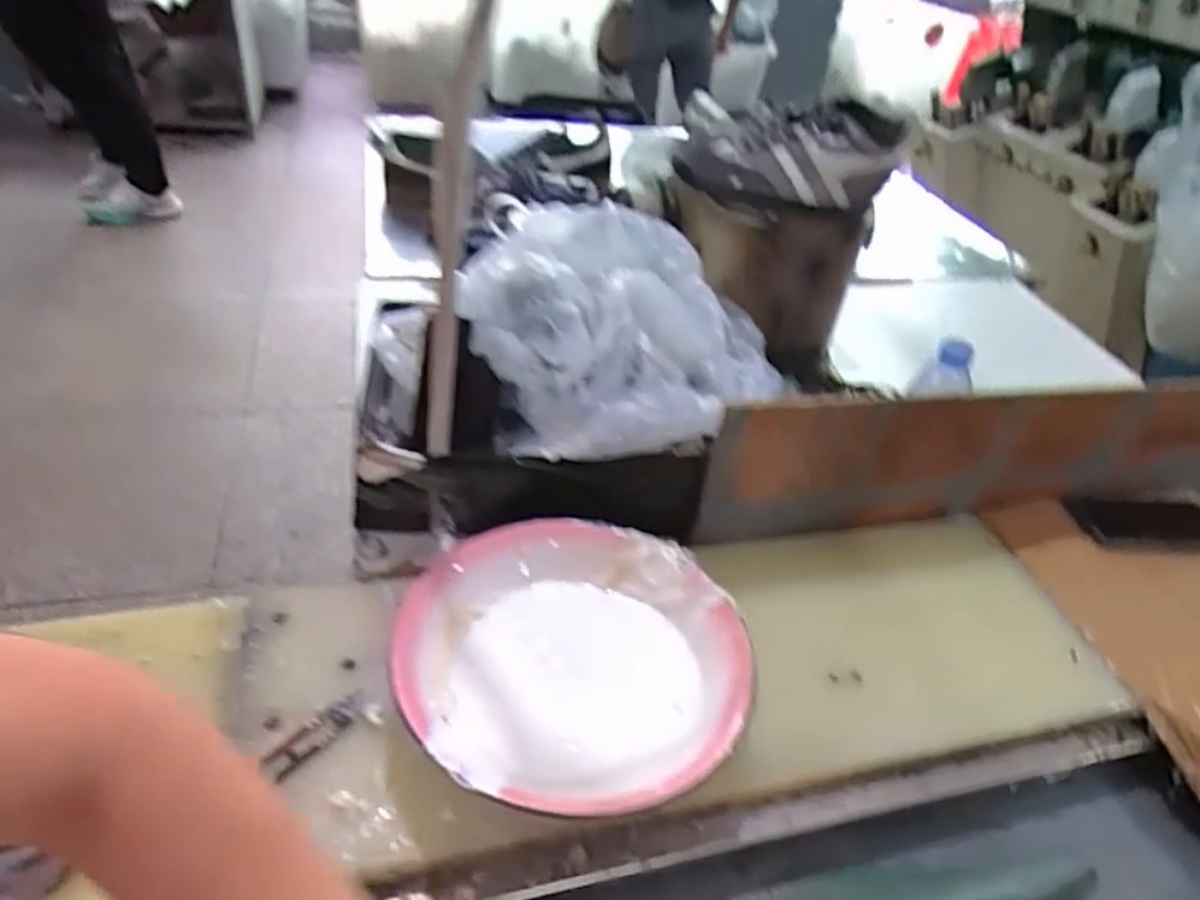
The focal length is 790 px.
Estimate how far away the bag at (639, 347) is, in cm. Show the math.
Endpoints: (469, 340), (763, 340)
Physical span ≈ 28.6 cm
Apparent span = 763 - 469 = 294 px
Depth = focal length · physical span / apparent span = 790 · 28.6 / 294 = 76.9 cm
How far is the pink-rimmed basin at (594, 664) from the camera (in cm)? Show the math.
Endpoints: (388, 666), (756, 666)
Physical span ≈ 27.3 cm
Apparent span = 756 - 388 = 368 px
Depth = focal length · physical span / apparent span = 790 · 27.3 / 368 = 58.6 cm
